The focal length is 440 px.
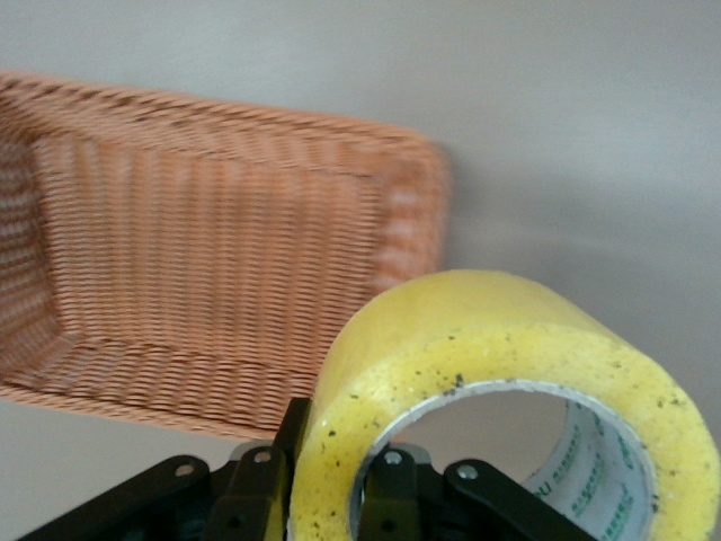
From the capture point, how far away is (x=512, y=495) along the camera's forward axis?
0.332ft

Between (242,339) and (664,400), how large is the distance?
32.7 cm

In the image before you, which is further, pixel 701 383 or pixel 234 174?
pixel 701 383

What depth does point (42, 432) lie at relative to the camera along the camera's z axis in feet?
1.393

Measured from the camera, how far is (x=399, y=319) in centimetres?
11.8

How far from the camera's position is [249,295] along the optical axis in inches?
14.31

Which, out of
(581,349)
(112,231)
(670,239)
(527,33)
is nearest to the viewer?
(581,349)

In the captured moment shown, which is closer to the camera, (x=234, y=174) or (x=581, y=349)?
(x=581, y=349)

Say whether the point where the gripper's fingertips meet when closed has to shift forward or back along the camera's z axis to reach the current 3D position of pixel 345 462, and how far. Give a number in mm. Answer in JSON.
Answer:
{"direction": "back", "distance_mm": 56}

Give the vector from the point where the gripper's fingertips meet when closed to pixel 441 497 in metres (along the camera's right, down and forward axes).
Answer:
(0.030, -0.006, -0.055)

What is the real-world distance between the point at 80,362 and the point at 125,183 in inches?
6.20

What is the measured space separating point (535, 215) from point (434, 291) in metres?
0.238

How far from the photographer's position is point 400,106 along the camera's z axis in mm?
314

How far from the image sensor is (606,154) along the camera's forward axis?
0.316m

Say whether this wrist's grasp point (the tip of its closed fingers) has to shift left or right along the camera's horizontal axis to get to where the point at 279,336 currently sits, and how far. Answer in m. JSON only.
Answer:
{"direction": "left", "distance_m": 0.061}

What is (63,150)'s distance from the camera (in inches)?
13.17

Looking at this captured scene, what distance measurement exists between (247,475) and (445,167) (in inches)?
10.56

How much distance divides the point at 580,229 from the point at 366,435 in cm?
29.0

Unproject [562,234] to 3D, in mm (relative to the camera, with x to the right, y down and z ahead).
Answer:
(153, -31, 335)

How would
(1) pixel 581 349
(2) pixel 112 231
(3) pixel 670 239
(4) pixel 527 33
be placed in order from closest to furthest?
(1) pixel 581 349
(4) pixel 527 33
(3) pixel 670 239
(2) pixel 112 231

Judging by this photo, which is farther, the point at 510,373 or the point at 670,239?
the point at 670,239

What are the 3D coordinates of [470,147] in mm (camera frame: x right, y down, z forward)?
(78, -94, 319)

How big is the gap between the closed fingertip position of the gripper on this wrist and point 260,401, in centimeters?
20.8

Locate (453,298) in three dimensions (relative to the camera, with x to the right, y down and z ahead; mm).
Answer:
(24, 6, 118)

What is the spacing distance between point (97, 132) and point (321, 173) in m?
0.165

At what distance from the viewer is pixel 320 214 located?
33.8 cm

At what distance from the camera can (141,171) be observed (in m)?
0.337
